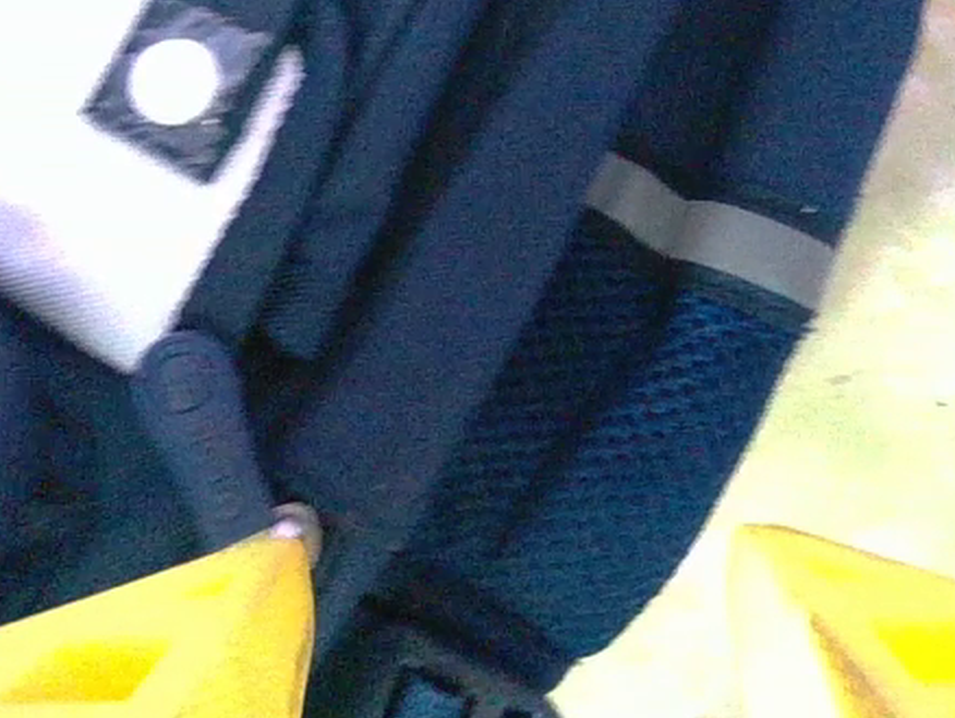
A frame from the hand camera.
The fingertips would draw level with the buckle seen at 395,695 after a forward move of 1.8 cm.
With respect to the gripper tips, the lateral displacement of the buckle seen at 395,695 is 1.8 cm left.
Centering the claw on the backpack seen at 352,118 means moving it 2.4 cm left and 3.4 cm up.
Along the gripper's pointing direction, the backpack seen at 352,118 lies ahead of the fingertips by 5.6 cm.
